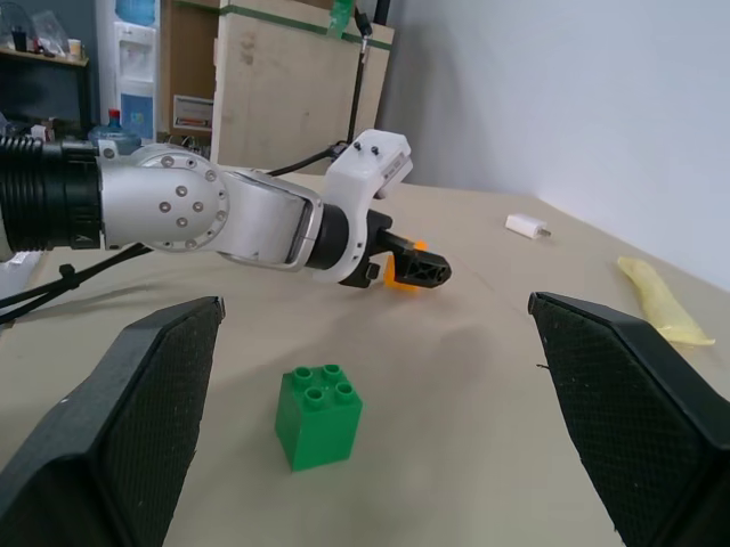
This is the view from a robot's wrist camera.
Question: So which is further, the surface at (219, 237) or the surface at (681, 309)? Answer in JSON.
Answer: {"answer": "surface at (681, 309)"}

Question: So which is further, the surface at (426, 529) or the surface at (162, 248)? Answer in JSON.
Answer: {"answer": "surface at (162, 248)"}

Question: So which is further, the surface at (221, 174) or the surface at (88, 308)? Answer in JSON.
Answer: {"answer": "surface at (88, 308)"}

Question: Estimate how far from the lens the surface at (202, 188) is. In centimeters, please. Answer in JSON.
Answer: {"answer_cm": 24.0}

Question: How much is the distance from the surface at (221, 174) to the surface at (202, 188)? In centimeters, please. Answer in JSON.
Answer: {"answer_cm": 1.7}

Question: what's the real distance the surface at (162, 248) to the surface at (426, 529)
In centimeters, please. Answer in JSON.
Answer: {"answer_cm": 19.5}

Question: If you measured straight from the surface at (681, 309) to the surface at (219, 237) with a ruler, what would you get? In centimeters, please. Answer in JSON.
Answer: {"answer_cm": 47.3}

